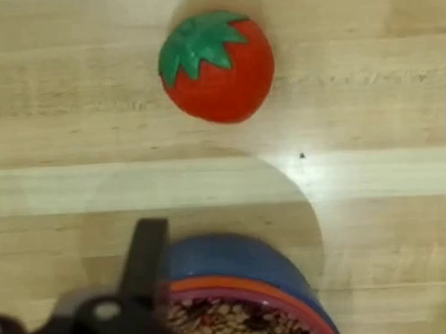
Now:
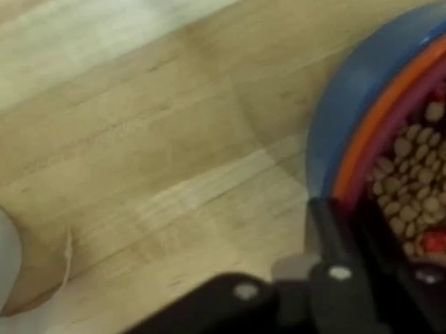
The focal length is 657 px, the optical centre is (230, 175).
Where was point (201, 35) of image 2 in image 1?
[100, 221]
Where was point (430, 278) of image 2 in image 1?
on the gripper
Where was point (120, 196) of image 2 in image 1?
[9, 294]
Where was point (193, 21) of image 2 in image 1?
[95, 212]
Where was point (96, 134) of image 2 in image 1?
[5, 254]
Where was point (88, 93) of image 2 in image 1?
[8, 229]
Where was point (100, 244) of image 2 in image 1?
out of view
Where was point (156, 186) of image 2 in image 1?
[36, 296]
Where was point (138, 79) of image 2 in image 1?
[46, 231]
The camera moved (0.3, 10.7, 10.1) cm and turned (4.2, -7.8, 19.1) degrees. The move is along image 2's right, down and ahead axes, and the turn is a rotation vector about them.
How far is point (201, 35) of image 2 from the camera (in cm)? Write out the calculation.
In image 1: (100, 221)
Lens distortion: small
Without the rotation = (100, 221) rotated by (-4.2, 7.8, -19.1) degrees = (219, 293)
Shift in y = 293 - 35 = 258 px
Pixels from centre = 293 - 175 = 118 px
Depth = (focal length * move down - pixels from centre * move ahead) / shift = (657 * 10.7 - 118 * 10.1) / 258 = (7029.9 - 1191.8) / 258 = 5838.1 / 258 = 22.6 cm
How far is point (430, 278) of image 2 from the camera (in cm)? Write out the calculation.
In image 1: it moves with the camera, so can't triangulate
Estimated depth: about 12.5 cm
